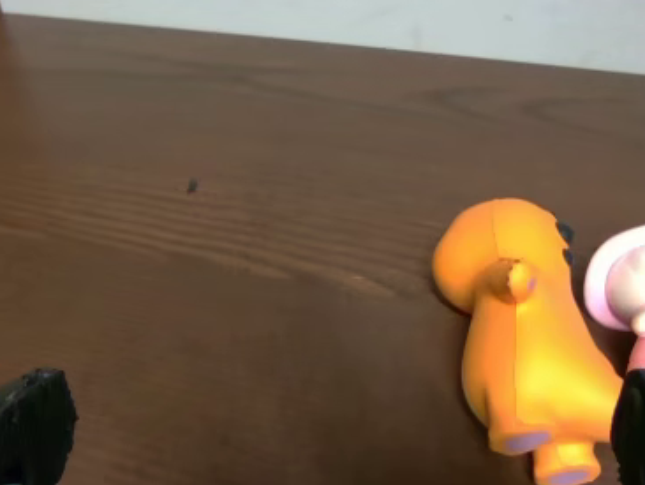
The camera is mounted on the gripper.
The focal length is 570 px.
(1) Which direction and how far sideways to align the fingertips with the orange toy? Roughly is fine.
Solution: The arm's lateral step to align the jaws with the orange toy is 0.08 m right.
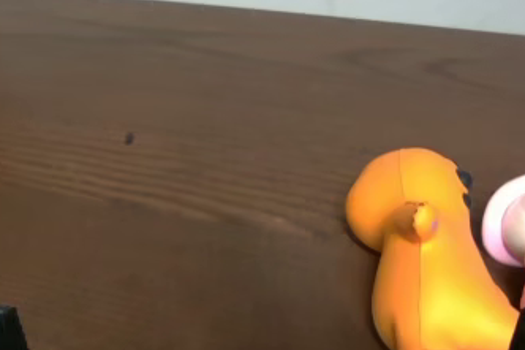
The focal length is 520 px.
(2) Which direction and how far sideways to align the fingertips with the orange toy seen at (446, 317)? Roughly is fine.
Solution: The arm's lateral step to align the jaws with the orange toy is 0.08 m right.
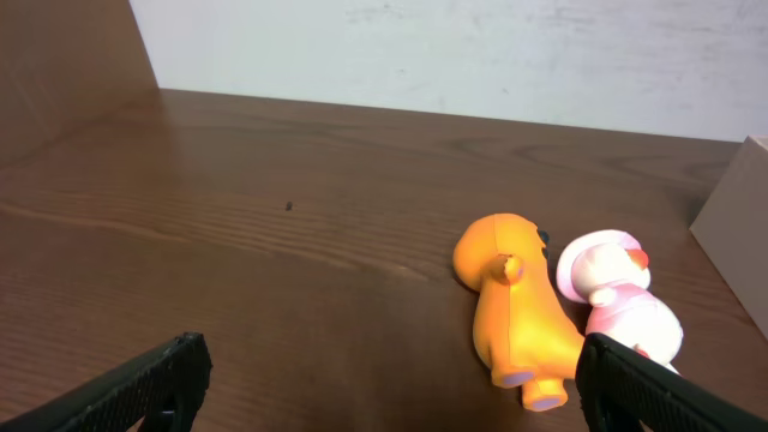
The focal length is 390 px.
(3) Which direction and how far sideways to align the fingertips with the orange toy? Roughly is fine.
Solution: The arm's lateral step to align the jaws with the orange toy is 0.08 m right.
